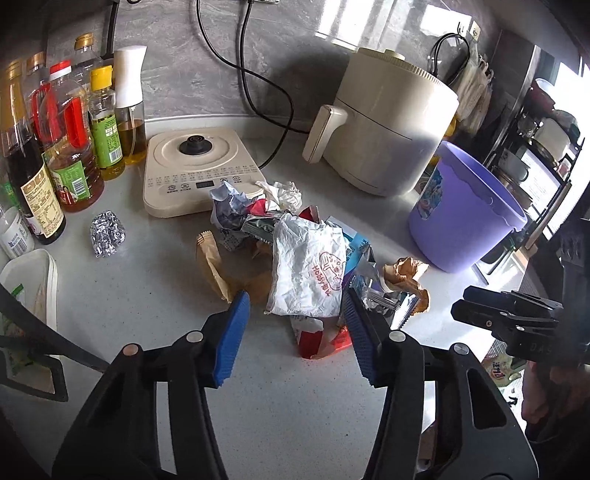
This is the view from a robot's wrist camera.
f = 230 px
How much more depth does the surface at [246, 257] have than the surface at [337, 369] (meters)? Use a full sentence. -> The distance from the camera to the surface at [246, 257] minus the distance to the surface at [337, 369] comes out to 0.060m.
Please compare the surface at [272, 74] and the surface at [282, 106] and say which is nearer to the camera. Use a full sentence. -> Weighing the surface at [272, 74] against the surface at [282, 106] for camera distance, the nearer is the surface at [272, 74].
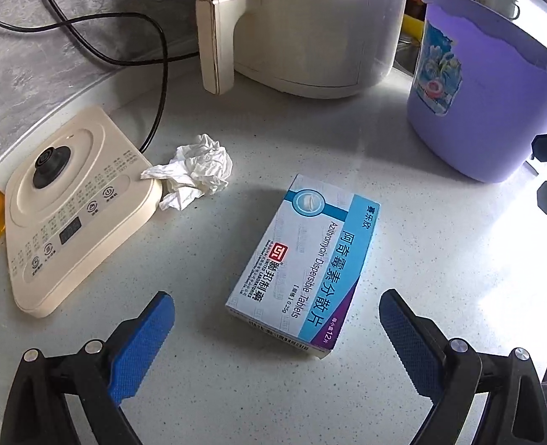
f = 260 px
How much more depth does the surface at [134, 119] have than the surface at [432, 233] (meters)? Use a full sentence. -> The distance from the camera to the surface at [134, 119] minus the distance to the surface at [432, 233] comes out to 0.085m.
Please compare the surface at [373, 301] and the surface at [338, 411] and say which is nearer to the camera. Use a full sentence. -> Weighing the surface at [373, 301] against the surface at [338, 411] for camera distance, the nearer is the surface at [338, 411].
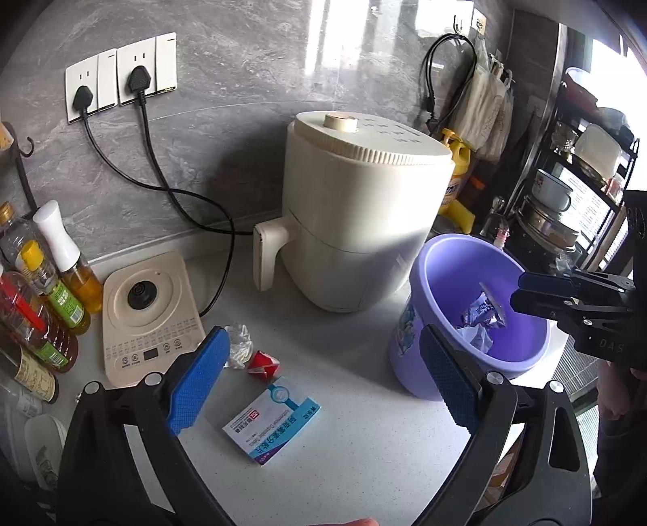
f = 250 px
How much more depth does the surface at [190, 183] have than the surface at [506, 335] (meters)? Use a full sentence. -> The distance from the camera to the surface at [190, 183] minus the distance to the surface at [506, 335] comes out to 0.082m.
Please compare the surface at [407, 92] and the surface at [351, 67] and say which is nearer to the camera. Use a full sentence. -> Weighing the surface at [407, 92] against the surface at [351, 67] for camera distance, the nearer is the surface at [351, 67].
